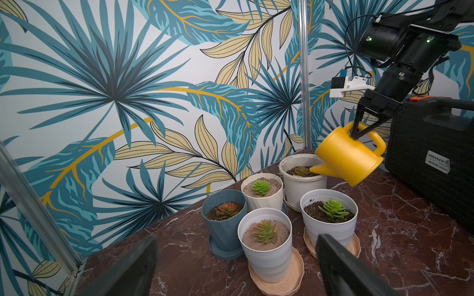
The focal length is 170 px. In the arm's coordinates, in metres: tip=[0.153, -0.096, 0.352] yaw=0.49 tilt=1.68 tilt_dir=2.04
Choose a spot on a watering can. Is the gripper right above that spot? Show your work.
Watering can: pixel (351, 158)
Going straight down, the gripper lands: below the picture
Error right in the picture ≈ 0.259 m
Error up in the picture ≈ 0.289 m
Picture right, in the arm's axes = (cos(yaw), sin(yaw)) = (cos(0.49), sin(0.49)) = (0.882, 0.471)
Picture up, in the arm's axes = (-sin(yaw), cos(yaw)) = (-0.471, 0.882)
Move = error right × picture right + error up × picture up = 0.259 × (0.882, 0.471) + 0.289 × (-0.471, 0.882) = (0.092, 0.377) m
New position = tip + move = (0.153, -0.096) + (0.092, 0.377) = (0.245, 0.281) m
Distance to move = √(0.092² + 0.377²) = 0.388 m
Lined up (within 0.02 m)? 0.388 ≥ 0.02, so no
